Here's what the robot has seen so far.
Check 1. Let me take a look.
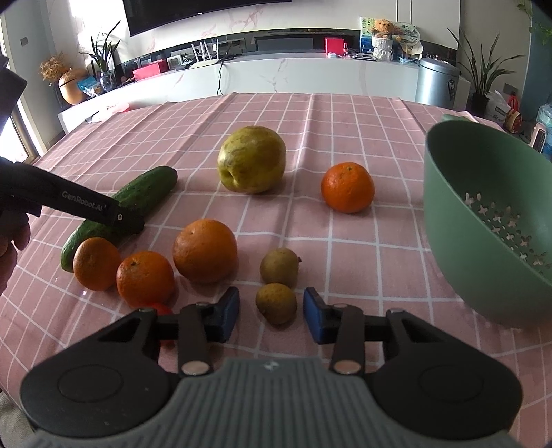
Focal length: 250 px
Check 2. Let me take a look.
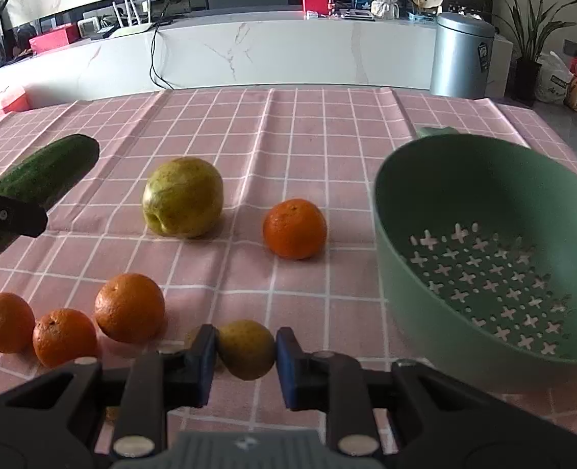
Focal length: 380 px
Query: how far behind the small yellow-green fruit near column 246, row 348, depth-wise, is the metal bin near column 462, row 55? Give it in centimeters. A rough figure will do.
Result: 115 cm
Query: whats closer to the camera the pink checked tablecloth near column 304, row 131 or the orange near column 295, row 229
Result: the orange
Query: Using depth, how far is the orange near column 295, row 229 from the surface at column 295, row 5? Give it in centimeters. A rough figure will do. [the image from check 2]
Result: 180 cm
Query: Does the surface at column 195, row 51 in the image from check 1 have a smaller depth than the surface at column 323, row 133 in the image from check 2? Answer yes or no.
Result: no
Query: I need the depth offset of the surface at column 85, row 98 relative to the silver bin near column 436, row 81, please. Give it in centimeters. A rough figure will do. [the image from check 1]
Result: 62 cm
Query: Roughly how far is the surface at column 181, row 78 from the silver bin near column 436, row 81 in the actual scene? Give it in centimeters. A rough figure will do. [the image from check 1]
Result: 160 cm
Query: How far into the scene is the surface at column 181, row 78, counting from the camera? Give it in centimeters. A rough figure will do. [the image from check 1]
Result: 147 cm
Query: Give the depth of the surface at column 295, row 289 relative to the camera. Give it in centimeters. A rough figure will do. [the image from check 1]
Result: 18 cm
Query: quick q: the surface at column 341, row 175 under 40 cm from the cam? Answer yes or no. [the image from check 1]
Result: yes
